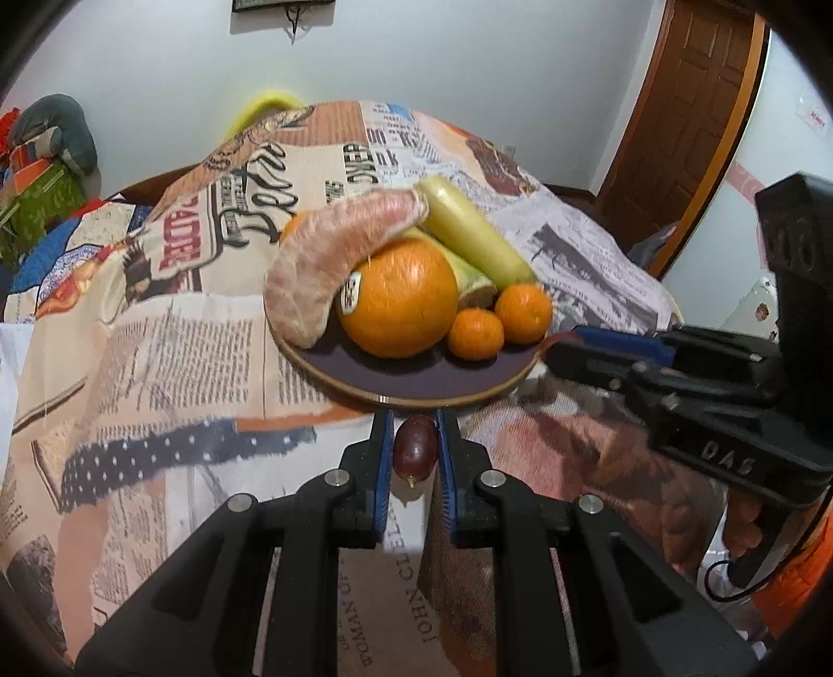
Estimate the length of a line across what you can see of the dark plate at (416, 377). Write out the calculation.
Real size ≈ 13.0 cm
Edges: (280, 349), (518, 383)
Size in the image = √((518 - 280)² + (383 - 349)²) = 240 px
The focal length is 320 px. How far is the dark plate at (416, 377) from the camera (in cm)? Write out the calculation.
Depth = focal length · real size / size in the image = 320 · 13.0 / 240 = 17.3 cm
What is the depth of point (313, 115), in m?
0.440
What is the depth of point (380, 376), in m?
0.172
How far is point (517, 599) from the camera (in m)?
0.042
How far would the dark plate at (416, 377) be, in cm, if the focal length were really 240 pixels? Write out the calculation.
Depth = focal length · real size / size in the image = 240 · 13.0 / 240 = 13.0 cm
